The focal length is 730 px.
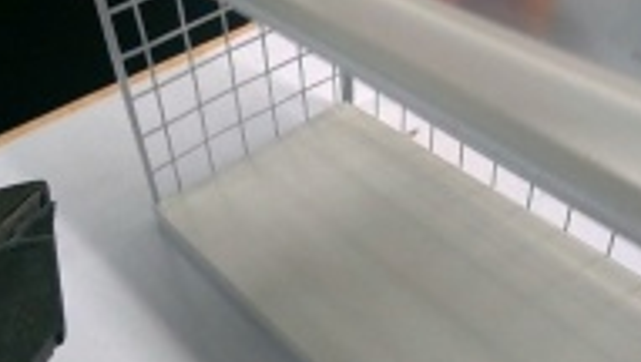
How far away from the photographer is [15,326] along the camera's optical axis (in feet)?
0.258

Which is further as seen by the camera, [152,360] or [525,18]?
[152,360]

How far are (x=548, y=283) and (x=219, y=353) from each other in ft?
0.555

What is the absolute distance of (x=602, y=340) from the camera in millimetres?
338

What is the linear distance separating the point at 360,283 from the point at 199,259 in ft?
0.304

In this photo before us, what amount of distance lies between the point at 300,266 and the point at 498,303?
103mm

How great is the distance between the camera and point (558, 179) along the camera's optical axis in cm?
16.1

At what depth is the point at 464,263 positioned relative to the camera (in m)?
0.380

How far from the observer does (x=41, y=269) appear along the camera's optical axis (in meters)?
0.084

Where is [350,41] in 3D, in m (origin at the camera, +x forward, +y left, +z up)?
(0.203, -0.009, 0.039)

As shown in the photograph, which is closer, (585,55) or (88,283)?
(585,55)

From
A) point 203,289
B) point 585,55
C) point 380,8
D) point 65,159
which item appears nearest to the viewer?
point 585,55

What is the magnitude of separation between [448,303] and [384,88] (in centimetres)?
18.9

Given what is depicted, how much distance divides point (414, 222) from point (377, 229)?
0.83 inches

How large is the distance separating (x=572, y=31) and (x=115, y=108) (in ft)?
1.394

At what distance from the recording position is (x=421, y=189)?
16.73 inches

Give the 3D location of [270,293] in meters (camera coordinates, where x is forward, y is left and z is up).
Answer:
(0.377, 0.026, -0.058)

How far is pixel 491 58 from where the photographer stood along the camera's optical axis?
184mm

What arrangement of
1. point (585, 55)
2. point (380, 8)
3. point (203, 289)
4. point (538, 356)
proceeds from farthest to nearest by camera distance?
point (203, 289) → point (538, 356) → point (380, 8) → point (585, 55)

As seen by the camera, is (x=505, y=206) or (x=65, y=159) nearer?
(x=505, y=206)

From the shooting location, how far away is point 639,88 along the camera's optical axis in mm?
161

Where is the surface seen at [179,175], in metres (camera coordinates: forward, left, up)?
(0.470, 0.090, 0.003)

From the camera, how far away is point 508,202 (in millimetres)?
411
